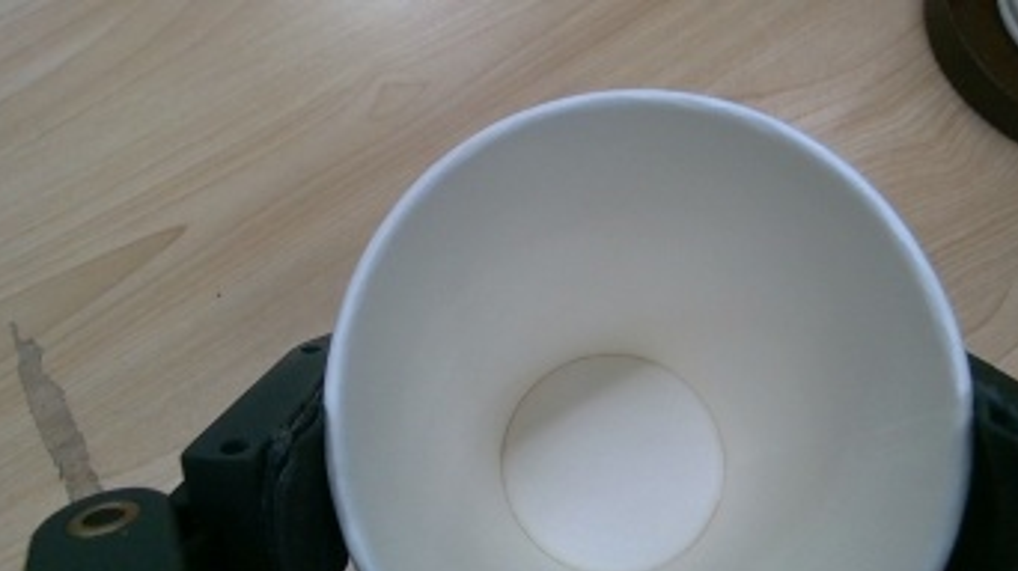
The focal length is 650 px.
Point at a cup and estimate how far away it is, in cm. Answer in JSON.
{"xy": [647, 376], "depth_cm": 14.1}
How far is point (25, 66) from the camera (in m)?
0.205
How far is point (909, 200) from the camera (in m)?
0.186
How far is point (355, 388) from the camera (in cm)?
7.8
